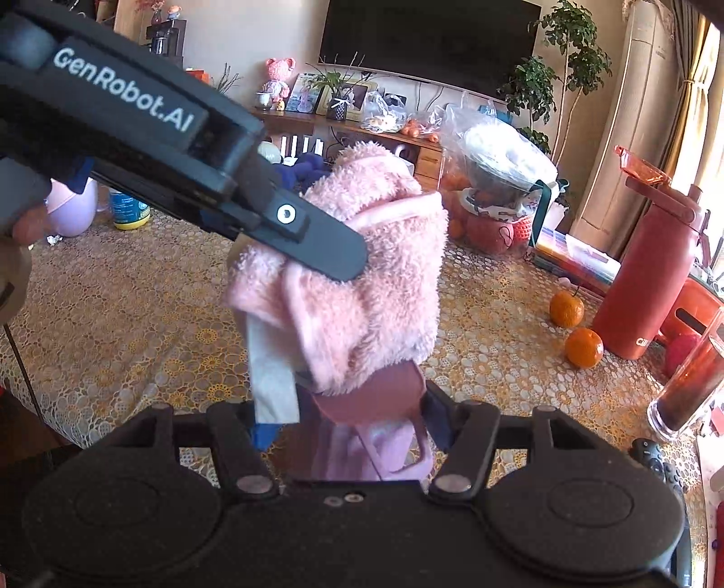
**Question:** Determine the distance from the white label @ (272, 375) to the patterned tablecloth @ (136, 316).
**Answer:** The distance is about 0.251 m.

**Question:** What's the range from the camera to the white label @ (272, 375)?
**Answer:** 0.111 m from the camera.

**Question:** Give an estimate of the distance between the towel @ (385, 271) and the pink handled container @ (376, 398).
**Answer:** It comes to 0.045 m.

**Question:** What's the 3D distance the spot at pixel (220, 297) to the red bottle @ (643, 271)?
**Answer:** ~0.511 m

